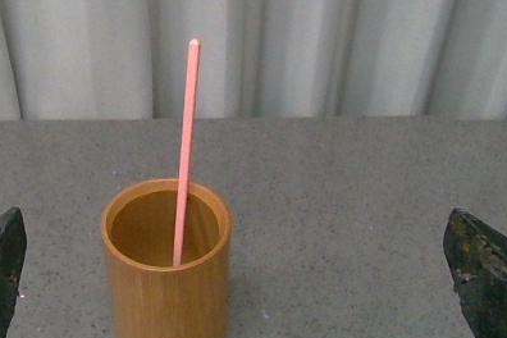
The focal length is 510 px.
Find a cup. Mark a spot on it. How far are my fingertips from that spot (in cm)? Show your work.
Where the fingertips would meet: at (223, 221), depth ≈ 10.0 cm
Cup: at (170, 311), depth ≈ 29.9 cm
Forward = object depth - fingertip depth = 29.9 - 10.0 = 19.9 cm
Right of the fingertips ≈ -1.5 cm
Down from the fingertips ≈ 9.8 cm
Total distance = sqrt(forward^2 + right^2 + down^2) = sqrt(19.9^2 + (-1.5)^2 + 9.8^2) = 22.2 cm
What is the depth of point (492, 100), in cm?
66.1
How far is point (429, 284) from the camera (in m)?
0.429
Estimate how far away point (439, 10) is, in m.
0.604
